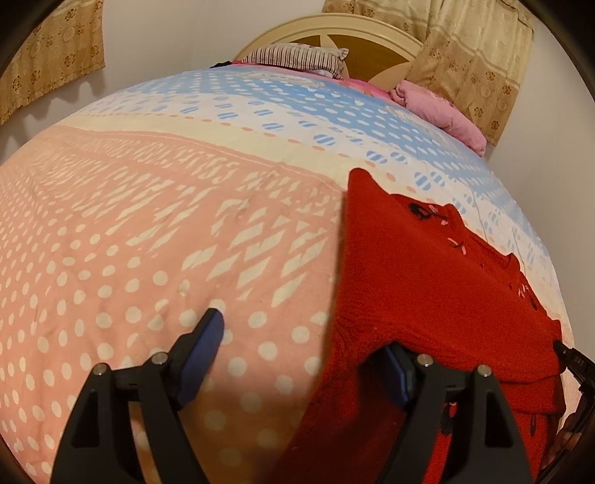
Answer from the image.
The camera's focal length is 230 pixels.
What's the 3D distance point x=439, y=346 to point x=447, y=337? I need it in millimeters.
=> Somewhere around 13 millimeters.
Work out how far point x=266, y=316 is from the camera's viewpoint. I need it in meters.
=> Roughly 0.113 meters.
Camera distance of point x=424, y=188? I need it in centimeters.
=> That's 25.6 centimeters.
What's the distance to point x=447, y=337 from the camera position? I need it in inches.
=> Estimated at 4.1 inches.
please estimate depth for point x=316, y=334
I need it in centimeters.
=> Approximately 11.2 centimeters.
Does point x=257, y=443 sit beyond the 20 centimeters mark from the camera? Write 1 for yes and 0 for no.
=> 0
